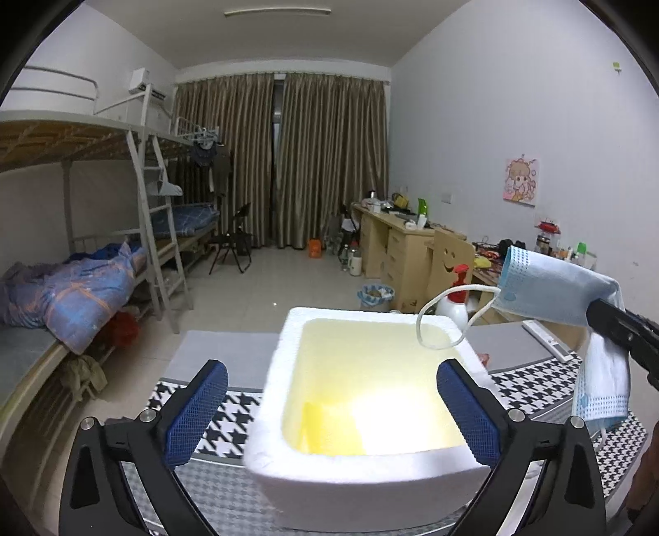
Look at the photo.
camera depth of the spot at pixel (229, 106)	9.1 feet
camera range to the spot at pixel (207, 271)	9.0 feet
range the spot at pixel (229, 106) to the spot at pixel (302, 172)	5.2 feet
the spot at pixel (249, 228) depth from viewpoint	11.7 feet
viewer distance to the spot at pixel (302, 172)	11.0 feet
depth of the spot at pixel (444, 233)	4.0 feet
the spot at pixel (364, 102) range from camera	10.0 feet
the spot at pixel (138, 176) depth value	3.8 feet
